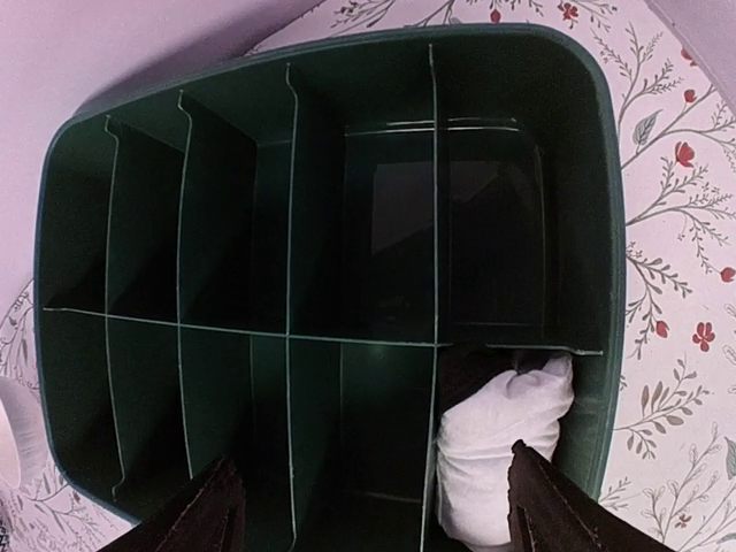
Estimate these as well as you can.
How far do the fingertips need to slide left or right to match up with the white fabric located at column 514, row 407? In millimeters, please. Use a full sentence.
Seen from the wrist camera, the white fabric located at column 514, row 407 is offset from the fingertips by 52 mm right.
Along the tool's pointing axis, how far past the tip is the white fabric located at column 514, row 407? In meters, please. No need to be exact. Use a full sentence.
The forward offset of the white fabric located at column 514, row 407 from the gripper's fingertips along the approach axis is 0.04 m.
